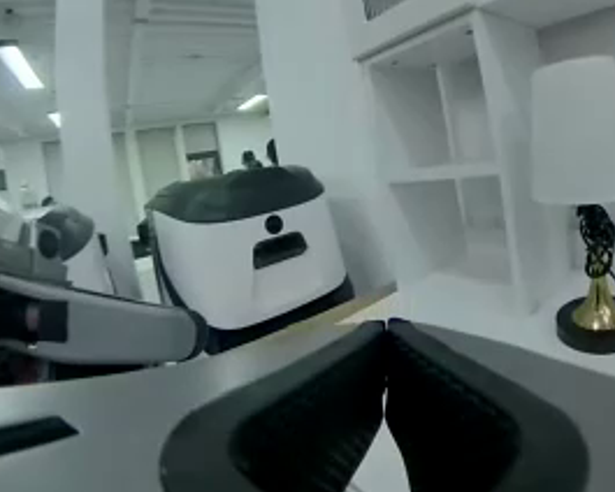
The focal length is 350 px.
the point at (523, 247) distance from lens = 483 mm.
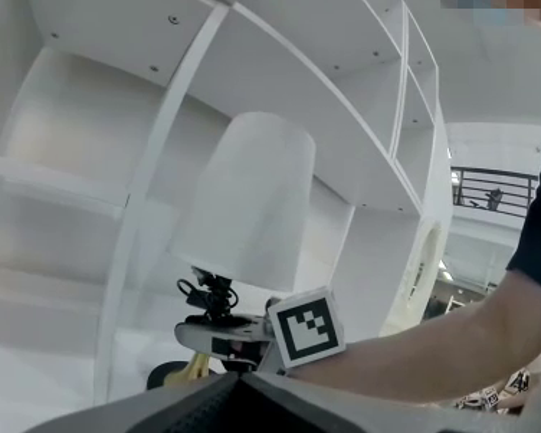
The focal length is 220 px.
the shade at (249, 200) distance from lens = 210 mm.
